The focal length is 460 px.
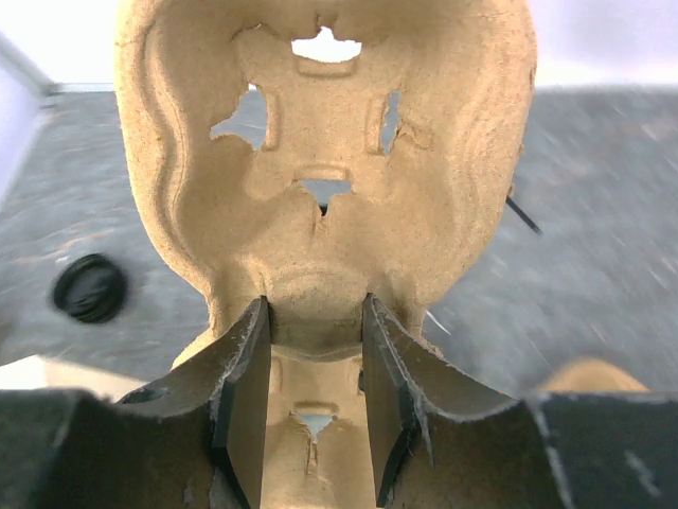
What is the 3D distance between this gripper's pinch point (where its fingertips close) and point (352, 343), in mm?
16

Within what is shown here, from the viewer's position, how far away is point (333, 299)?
5.65 inches

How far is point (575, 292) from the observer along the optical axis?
0.49 metres

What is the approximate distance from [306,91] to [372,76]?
2.2cm

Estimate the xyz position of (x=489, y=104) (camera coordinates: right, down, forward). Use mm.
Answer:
(40, -40, 122)

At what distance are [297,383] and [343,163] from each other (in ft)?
0.26

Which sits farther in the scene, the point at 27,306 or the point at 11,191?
the point at 11,191

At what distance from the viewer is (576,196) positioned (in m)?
0.53

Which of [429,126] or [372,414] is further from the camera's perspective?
[429,126]

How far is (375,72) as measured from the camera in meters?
0.15

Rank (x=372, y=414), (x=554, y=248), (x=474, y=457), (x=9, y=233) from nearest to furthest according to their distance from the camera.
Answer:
(x=474, y=457) < (x=372, y=414) < (x=554, y=248) < (x=9, y=233)

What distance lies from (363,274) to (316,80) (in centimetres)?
6.5

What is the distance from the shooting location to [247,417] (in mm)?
86

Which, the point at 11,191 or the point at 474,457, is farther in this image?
the point at 11,191

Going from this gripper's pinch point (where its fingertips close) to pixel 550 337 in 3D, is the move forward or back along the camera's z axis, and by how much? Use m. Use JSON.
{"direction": "forward", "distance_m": 0.328}

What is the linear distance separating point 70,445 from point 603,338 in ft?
1.71

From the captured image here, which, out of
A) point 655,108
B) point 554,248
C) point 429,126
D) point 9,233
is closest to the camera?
point 429,126

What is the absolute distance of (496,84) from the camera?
0.393 ft

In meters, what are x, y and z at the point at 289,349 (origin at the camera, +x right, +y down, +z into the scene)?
(-0.017, 0.032, 0.152)

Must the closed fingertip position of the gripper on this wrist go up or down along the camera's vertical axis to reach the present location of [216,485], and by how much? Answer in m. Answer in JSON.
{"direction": "down", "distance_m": 0.017}

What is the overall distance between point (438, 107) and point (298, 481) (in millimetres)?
132

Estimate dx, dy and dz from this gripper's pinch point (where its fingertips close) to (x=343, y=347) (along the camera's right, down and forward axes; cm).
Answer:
(0.8, 1.3, 0.2)

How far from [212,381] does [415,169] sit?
0.10 meters

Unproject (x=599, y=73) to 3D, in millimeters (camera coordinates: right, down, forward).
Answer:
(323, -225, 578)

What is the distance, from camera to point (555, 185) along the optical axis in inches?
21.32

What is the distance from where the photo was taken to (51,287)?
662 millimetres

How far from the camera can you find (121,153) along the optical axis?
73.8cm
